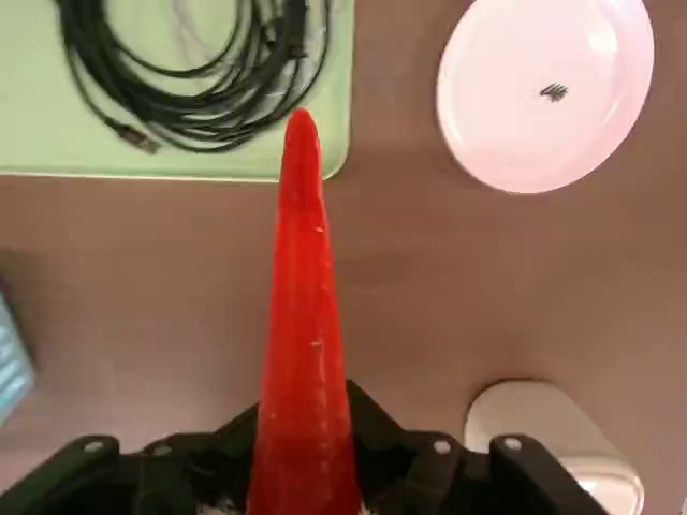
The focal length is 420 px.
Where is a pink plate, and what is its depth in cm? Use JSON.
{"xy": [544, 79], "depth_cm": 36.3}
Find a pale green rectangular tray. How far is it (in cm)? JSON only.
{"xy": [50, 136], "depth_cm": 35.9}
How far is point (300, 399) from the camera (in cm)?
10.8
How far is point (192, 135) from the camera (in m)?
0.353
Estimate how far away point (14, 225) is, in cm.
38.7
